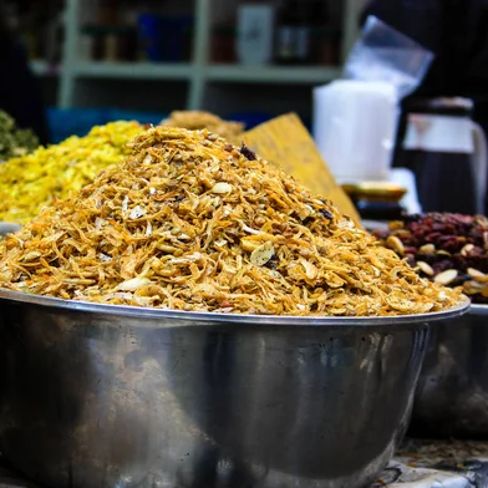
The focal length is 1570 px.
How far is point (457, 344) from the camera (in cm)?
138.6
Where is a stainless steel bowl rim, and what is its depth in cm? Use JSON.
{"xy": [193, 314], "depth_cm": 112.0}
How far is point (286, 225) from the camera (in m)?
1.231
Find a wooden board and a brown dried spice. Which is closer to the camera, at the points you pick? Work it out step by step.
Wooden board: pixel (298, 158), depth ≈ 166.9 cm
Brown dried spice: pixel (202, 243), depth ≈ 120.4 cm
Comparison: 120.4 < 166.9
Closer: brown dried spice
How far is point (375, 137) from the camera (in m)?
2.004
